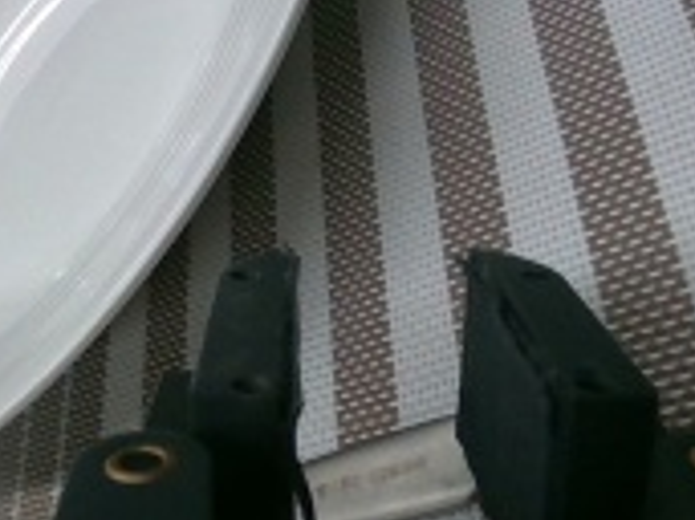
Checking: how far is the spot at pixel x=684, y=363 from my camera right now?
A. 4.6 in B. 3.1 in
A

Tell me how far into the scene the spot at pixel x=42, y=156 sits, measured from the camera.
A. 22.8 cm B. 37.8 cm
A

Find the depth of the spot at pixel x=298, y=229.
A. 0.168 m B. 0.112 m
A

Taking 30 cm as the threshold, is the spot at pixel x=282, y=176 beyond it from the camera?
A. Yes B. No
B

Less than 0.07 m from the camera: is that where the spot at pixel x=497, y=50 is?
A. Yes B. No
B

